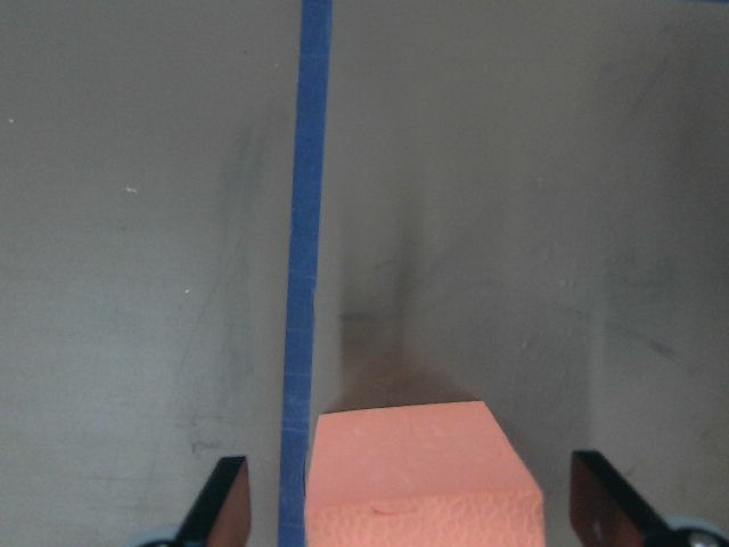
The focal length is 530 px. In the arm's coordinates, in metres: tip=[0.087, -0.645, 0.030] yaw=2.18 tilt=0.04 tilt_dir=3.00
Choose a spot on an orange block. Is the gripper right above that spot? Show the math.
Orange block: at (424, 475)
Going straight down, the gripper lands at: (406, 465)
Offset right in the picture ≈ 0.003 m
Offset up in the picture ≈ 0.005 m
Picture right, in the arm's axes = (cos(yaw), sin(yaw)) = (cos(2.18), sin(2.18)) = (-0.572, 0.820)
Picture up, in the arm's axes = (-sin(yaw), cos(yaw)) = (-0.820, -0.572)
Move = offset right × picture right + offset up × picture up = 0.003 × (-0.572, 0.820) + 0.005 × (-0.820, -0.572) = (-0.006, 0.000) m
Goal = tip + move = (0.087, -0.645) + (-0.006, 0.000) = (0.081, -0.645) m
Length of the move = √((-0.006)² + 0.000²) = 0.006 m
Lined up (within 0.02 m)? 0.006 < 0.02, so yes
